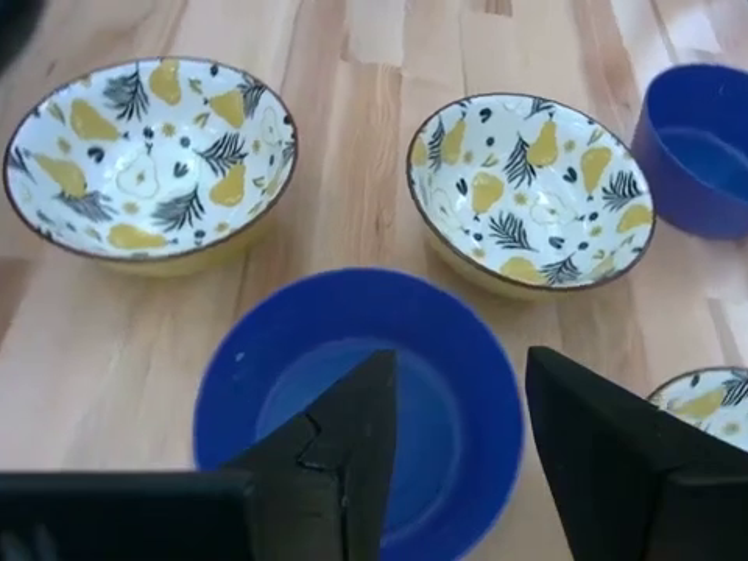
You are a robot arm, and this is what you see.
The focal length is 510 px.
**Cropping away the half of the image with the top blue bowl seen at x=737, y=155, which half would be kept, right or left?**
left

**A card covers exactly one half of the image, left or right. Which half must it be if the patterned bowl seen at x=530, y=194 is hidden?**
right

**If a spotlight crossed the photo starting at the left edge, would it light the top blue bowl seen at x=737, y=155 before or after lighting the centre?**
after

